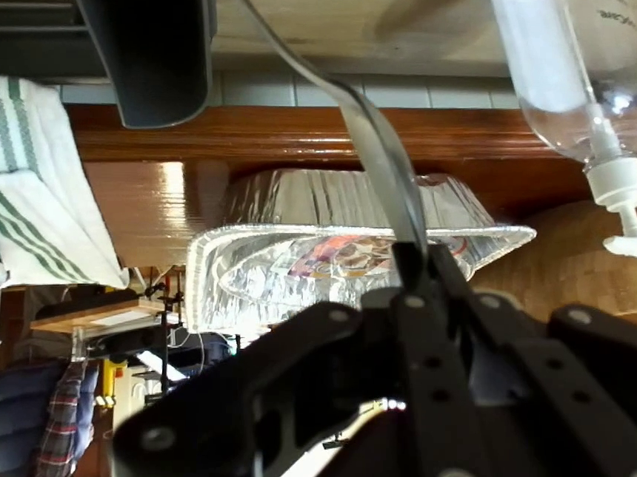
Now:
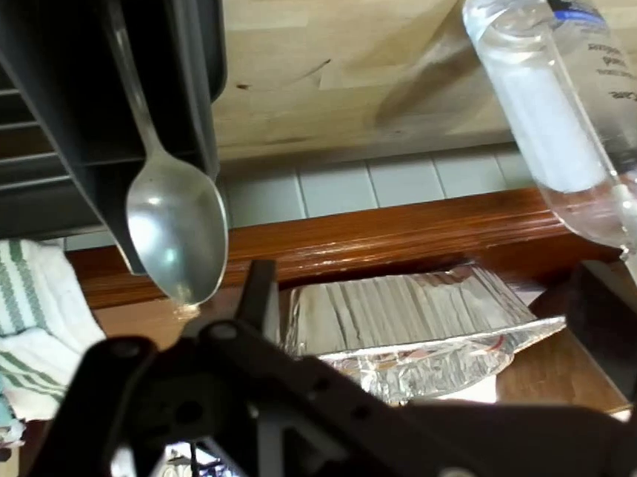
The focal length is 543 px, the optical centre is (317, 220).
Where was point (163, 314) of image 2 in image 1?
[149, 179]
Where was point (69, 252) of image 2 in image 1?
[66, 103]
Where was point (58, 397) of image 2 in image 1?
[43, 262]
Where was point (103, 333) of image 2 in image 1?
[89, 187]
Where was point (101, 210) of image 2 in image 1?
[101, 41]
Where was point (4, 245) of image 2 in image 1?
[3, 80]
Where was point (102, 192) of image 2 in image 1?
[103, 23]
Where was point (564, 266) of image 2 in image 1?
[540, 197]
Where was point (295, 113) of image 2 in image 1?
[297, 11]
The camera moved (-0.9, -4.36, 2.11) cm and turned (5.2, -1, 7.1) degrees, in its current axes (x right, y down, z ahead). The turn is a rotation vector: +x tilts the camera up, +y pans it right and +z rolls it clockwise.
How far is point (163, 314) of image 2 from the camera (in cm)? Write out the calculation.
Match in image 1: (149, 179)
Lens distortion: small
Corrected for the turn = (149, 179) rotated by (-5.2, 1, -7.1) degrees = (159, 249)
Parallax in y = 249 − 314 = -65 px
Pixels from centre = 249 − 220 = 29 px
Depth = (focal length × move down − pixels from centre × move ahead) / parallax = (543 × (-4.36) − 29 × 2.11) / (-65) = (-2367.48 − 61.19) / (-65) = -2428.67 / (-65) = 37.4 cm
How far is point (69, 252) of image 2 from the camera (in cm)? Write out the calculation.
Match in image 1: (66, 103)
Lens distortion: small
Corrected for the turn = (66, 103) rotated by (-5.2, 1, -7.1) degrees = (71, 185)
Parallax in y = 185 − 252 = -67 px
Pixels from centre = 185 − 220 = -35 px
Depth = (focal length × move down − pixels from centre × move ahead) / parallax = (543 × (-4.36) − (-35) × 2.11) / (-67) = (-2367.48 − (-73.85)) / (-67) = -2293.63 / (-67) = 34.2 cm
